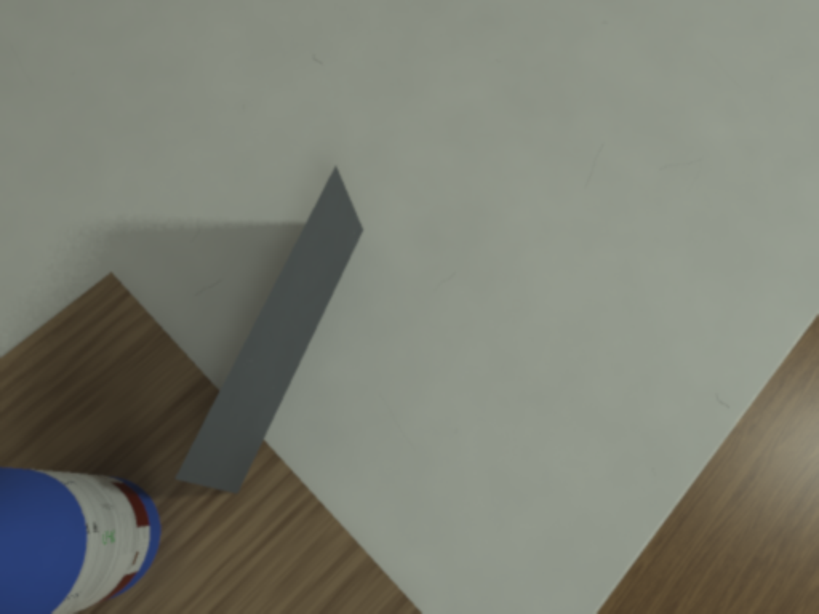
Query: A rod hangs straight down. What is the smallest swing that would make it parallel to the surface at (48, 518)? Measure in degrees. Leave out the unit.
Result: 29
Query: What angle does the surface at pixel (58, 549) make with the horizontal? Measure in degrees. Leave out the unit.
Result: 61
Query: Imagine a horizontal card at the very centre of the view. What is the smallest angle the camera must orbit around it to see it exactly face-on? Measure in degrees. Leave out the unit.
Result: 18
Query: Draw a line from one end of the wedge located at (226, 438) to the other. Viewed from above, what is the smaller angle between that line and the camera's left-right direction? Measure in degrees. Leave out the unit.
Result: 68
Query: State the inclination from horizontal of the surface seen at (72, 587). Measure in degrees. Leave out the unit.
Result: 90
